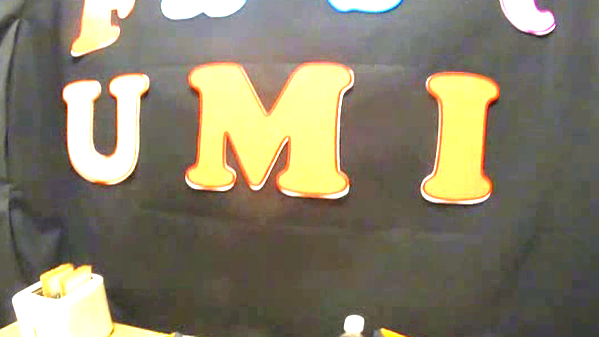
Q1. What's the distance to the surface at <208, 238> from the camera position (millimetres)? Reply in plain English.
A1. It's 759 mm away.

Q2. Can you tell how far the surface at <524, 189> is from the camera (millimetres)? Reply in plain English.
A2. 647 mm from the camera.

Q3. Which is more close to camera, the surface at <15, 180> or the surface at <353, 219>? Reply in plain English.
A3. The surface at <353, 219> is closer to the camera.

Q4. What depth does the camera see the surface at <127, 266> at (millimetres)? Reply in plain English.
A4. It's about 801 mm away.

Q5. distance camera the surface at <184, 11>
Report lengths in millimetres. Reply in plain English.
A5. Roughly 768 mm from the viewpoint.

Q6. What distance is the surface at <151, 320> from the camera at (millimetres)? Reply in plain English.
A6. About 792 mm.

